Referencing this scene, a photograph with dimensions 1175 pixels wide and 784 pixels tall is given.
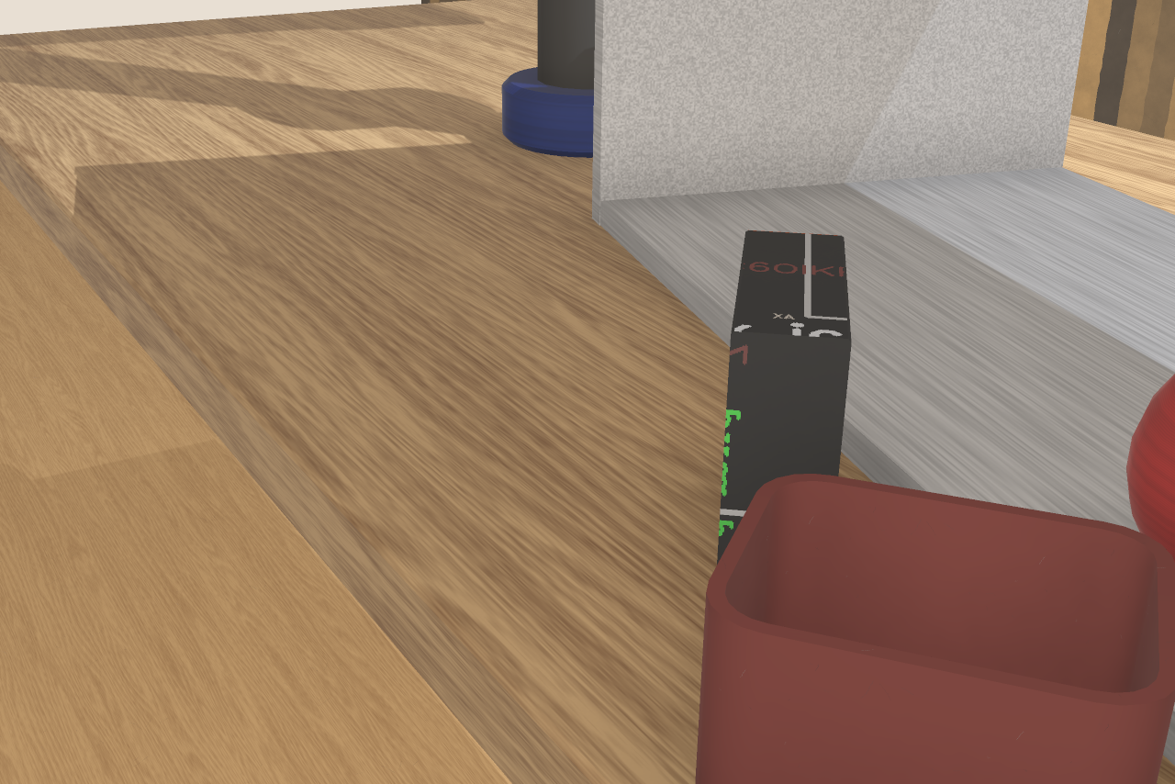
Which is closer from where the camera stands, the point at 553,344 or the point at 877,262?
the point at 553,344

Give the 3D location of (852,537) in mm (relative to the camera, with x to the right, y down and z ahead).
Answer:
(62, 34, 329)

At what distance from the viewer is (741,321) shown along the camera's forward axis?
0.345m

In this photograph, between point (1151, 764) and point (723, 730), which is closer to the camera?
point (1151, 764)

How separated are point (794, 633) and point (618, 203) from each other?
0.421 m

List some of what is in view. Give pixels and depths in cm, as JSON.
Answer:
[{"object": "tray", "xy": [940, 607], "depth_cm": 32.8}]

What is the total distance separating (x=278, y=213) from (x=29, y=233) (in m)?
3.336

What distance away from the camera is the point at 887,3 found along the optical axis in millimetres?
673

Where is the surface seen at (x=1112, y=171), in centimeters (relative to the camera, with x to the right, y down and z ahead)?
(29.3, -12.3, 78.1)

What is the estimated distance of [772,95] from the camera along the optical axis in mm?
674

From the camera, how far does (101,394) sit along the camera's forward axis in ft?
9.125

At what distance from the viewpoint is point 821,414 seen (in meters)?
0.344

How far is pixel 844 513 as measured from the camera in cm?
32.8

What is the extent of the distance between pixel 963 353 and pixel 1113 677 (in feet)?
0.652

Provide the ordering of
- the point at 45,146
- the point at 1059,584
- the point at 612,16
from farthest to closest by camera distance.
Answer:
the point at 45,146 → the point at 612,16 → the point at 1059,584

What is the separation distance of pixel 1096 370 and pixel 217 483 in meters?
2.130

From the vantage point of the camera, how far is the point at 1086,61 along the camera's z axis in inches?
126.71

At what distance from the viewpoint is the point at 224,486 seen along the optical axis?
2434 mm
